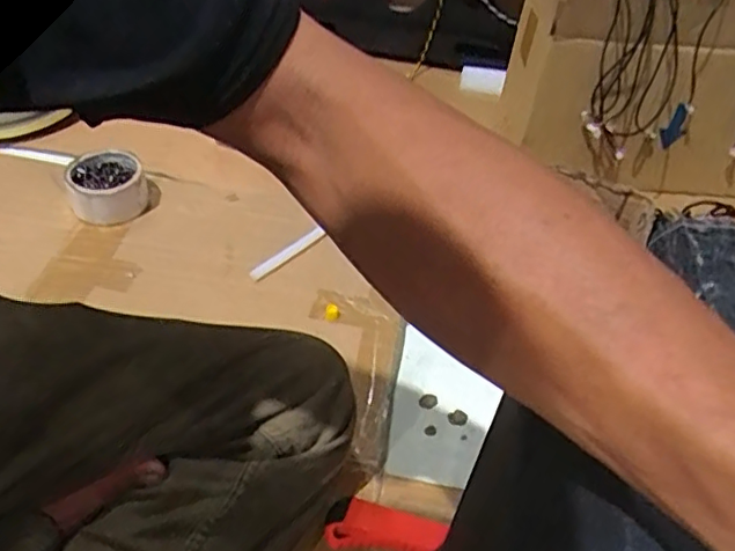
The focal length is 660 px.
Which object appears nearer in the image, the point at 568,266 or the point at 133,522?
the point at 568,266

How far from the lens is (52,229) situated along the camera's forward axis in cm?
78.3

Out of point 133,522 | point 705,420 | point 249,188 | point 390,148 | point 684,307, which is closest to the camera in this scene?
point 705,420

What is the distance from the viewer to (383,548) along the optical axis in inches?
20.59

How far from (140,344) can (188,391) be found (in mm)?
58

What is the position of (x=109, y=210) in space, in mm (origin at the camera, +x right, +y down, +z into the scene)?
(-301, -76, 773)

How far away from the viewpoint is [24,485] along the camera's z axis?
42.0 cm

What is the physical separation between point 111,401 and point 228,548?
12.7 cm

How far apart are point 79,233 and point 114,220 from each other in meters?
0.04

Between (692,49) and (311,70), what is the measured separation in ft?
2.35

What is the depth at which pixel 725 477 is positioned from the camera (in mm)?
164

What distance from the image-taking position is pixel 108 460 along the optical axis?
0.44 metres

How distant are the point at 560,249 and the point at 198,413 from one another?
0.34m

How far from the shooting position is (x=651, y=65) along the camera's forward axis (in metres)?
0.82

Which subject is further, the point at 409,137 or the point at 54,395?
the point at 54,395

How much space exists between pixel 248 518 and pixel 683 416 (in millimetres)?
342

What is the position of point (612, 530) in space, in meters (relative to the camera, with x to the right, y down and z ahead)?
(0.081, 0.085, 0.220)

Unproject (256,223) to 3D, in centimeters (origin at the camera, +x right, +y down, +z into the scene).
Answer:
(-13.7, -6.4, 81.6)

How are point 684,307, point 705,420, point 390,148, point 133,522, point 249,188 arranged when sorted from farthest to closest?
point 249,188
point 133,522
point 390,148
point 684,307
point 705,420

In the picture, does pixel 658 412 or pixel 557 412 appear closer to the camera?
pixel 658 412

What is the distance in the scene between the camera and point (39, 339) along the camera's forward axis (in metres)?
0.47

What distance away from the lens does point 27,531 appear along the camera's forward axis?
0.41m

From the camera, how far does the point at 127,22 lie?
0.23 m
